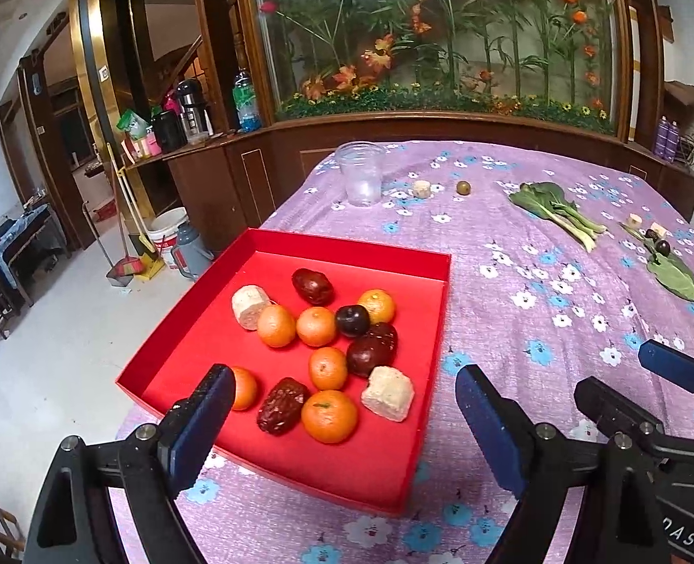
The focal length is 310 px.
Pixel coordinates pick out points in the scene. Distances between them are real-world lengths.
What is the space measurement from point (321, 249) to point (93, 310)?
87.01 inches

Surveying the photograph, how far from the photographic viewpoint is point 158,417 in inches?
7.25

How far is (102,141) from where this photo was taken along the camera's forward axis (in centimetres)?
141.1

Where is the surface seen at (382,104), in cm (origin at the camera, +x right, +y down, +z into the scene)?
(16.2, -81.1, 121.9)

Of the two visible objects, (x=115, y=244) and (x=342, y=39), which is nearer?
(x=342, y=39)

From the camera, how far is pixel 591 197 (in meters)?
0.429

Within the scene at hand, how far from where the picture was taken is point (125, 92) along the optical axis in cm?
127.7

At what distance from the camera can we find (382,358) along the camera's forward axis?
0.709 ft

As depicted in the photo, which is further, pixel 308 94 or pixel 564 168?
pixel 308 94

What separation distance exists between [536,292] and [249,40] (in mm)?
1545

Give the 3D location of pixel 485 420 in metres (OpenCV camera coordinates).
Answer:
(0.044, 0.044, 0.083)

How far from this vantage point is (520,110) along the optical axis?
1.057 m

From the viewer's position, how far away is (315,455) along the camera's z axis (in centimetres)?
18.2

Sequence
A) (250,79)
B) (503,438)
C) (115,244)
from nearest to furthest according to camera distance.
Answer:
(503,438)
(250,79)
(115,244)

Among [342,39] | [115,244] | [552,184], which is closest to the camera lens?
[552,184]

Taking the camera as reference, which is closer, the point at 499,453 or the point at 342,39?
the point at 499,453

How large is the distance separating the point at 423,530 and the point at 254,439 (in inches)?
5.20

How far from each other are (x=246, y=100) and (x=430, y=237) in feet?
4.331

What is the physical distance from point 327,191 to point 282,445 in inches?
16.41

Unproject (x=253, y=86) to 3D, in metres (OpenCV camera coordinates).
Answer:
(-0.453, -0.946, 1.201)

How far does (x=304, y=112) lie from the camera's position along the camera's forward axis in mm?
1305

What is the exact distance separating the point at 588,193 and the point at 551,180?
0.279 feet

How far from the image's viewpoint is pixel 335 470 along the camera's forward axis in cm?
17.3
